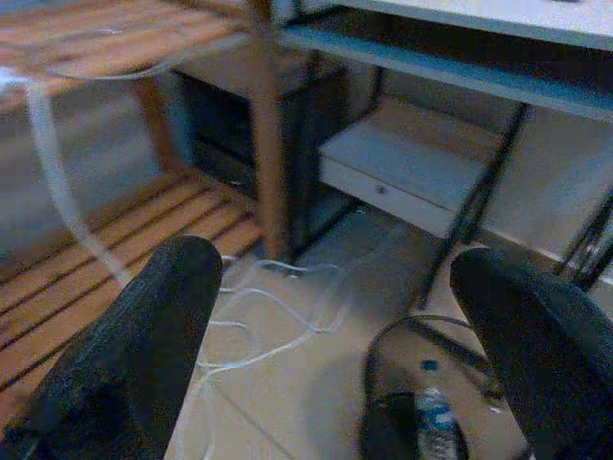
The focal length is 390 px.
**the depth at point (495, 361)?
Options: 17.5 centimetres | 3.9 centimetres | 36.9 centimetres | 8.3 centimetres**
8.3 centimetres

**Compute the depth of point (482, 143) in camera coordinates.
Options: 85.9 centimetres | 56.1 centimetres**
85.9 centimetres

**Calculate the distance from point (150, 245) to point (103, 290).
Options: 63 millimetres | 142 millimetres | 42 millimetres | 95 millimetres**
142 millimetres

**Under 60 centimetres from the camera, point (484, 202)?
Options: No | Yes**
No

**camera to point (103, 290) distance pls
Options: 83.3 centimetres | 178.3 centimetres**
83.3 centimetres

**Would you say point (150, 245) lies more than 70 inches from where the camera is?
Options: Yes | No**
No

